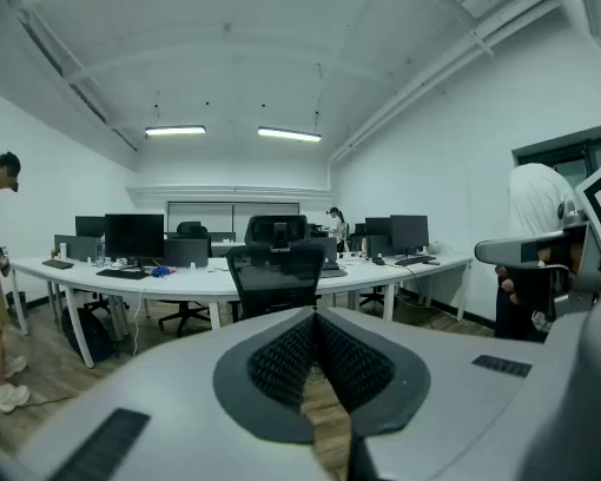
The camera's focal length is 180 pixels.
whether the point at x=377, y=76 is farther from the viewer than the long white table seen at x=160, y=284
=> Yes
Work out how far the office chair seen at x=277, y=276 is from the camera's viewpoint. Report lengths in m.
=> The camera is 0.942 metres from the office chair seen at x=277, y=276.
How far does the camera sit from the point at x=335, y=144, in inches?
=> The depth is 170.6 inches.
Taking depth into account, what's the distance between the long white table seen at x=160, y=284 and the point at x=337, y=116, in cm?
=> approx 401.0 centimetres
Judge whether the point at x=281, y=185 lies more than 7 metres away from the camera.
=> No
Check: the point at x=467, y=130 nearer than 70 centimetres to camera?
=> No
